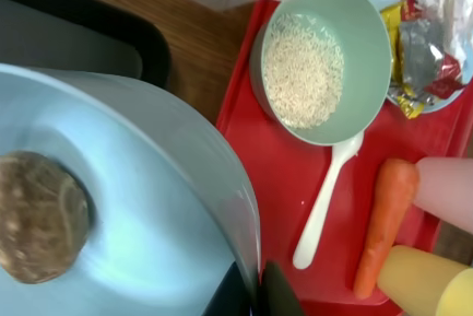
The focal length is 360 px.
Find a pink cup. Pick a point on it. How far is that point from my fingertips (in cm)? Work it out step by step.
Where the fingertips would meet: pixel (254, 277), depth: about 9.5 cm
Pink cup: pixel (470, 189), depth: about 31.4 cm
Ahead = object depth - fingertip depth = 31.4 - 9.5 = 21.9 cm
Right of the fingertips: about 19.0 cm
Down from the fingertips: about 0.0 cm
Distance = sqrt(ahead^2 + right^2 + down^2) = sqrt(21.9^2 + 19.0^2 + 0.0^2) = 29.0 cm
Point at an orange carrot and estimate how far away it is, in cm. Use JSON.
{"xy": [397, 178], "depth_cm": 33.4}
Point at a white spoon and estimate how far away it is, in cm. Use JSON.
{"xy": [309, 244], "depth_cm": 32.8}
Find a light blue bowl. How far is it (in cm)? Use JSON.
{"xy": [7, 114], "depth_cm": 10.6}
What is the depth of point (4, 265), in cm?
12.3
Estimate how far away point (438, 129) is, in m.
0.397
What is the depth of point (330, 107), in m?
0.305
